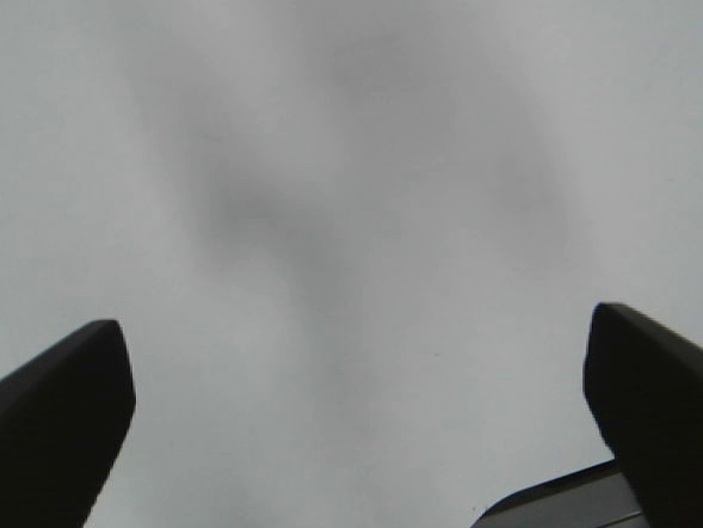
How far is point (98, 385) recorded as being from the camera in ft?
0.354

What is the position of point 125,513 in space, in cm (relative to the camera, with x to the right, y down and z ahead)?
(-10.2, 11.2, 27.5)

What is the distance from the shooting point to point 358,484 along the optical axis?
0.280 m

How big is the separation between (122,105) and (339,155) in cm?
9.3

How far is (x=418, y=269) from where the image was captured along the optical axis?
0.868ft

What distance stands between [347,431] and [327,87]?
0.155 metres

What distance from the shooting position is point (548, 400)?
0.278 meters

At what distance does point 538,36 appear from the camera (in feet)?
0.819

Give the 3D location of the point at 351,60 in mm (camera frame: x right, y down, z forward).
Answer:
(0, -87, 248)

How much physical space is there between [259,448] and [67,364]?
18.9 cm

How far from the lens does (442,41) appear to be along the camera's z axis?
0.248m

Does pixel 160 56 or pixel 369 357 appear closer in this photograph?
pixel 160 56

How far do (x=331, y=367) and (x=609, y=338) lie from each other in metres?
0.170

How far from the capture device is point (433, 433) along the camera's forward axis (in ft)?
0.911

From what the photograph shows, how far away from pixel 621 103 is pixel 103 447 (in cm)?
24.2

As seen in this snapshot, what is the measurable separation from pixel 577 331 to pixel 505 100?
110 mm

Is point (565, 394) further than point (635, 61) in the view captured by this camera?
Yes

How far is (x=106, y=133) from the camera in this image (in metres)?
0.249

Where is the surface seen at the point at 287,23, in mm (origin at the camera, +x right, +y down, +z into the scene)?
(-27, -101, 244)

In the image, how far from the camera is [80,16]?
0.241 m

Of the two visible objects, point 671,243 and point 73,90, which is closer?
point 73,90
